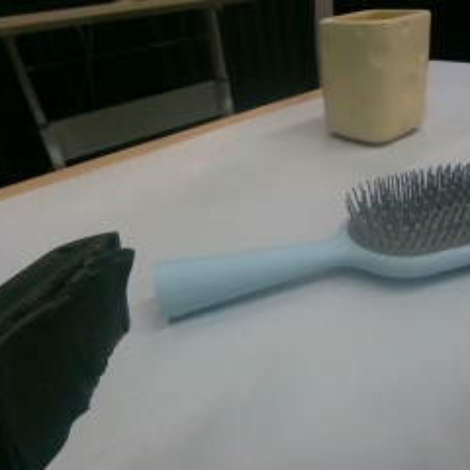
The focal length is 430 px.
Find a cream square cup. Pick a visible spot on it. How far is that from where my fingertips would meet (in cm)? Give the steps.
Where the fingertips would meet: at (331, 263), depth ~ 11.4 cm
Cream square cup: at (375, 75), depth ~ 37.6 cm
Forward = object depth - fingertip depth = 37.6 - 11.4 = 26.2 cm
Right of the fingertips ~ 6.1 cm
Down from the fingertips ~ -14.9 cm
Distance = sqrt(forward**2 + right**2 + down**2) = sqrt(26.2**2 + 6.1**2 + (-14.9)**2) = 30.8 cm
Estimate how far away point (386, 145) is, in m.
0.419
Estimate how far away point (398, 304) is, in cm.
22.6
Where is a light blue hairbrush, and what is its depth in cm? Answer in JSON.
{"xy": [388, 230], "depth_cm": 23.6}
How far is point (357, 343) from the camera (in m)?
0.206
